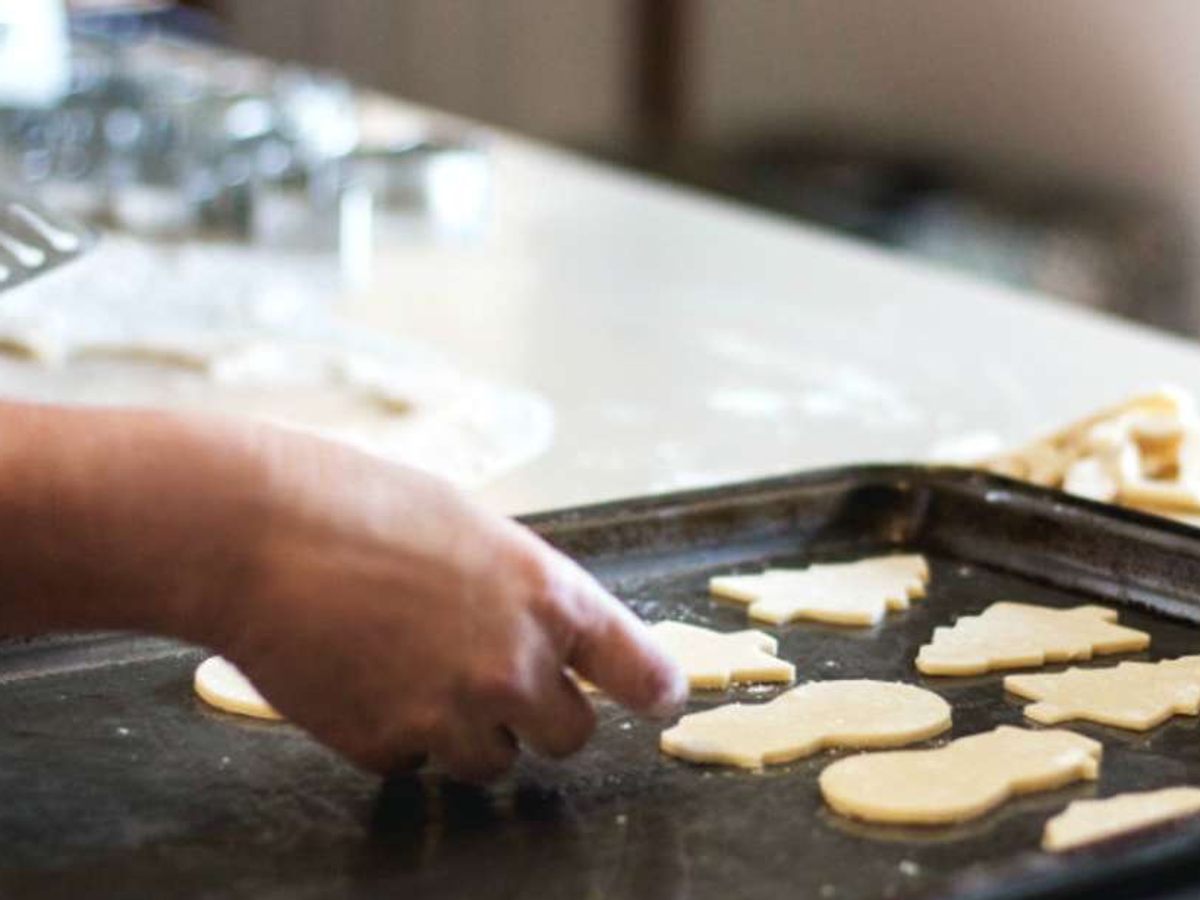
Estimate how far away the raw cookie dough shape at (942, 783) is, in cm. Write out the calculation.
Endpoints: (824, 803), (1102, 750)
Real span: about 7.8 cm
Apparent span = sqrt((1102 - 824)^2 + (803 - 750)^2) = 283 px
Focal length: about 4980 px
Distance from the camera = focal length * real span / apparent span = 4980 * 7.8 / 283 = 137.3 cm
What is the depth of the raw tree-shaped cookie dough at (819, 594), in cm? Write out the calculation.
Endpoints: (714, 595), (929, 569)
Real span: about 6.8 cm
Apparent span = sqrt((929 - 714)^2 + (595 - 569)^2) = 217 px
Distance from the camera = focal length * real span / apparent span = 4980 * 6.8 / 217 = 156.1 cm
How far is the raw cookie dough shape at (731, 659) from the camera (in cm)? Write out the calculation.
Endpoints: (666, 652), (795, 667)
Real span: about 3.9 cm
Apparent span = sqrt((795 - 666)^2 + (667 - 652)^2) = 130 px
Distance from the camera = focal length * real span / apparent span = 4980 * 3.9 / 130 = 149.4 cm
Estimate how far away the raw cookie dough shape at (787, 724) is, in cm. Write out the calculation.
Endpoints: (659, 745), (946, 700)
Real span: about 8.3 cm
Apparent span = sqrt((946 - 659)^2 + (745 - 700)^2) = 291 px
Distance from the camera = focal length * real span / apparent span = 4980 * 8.3 / 291 = 142.0 cm
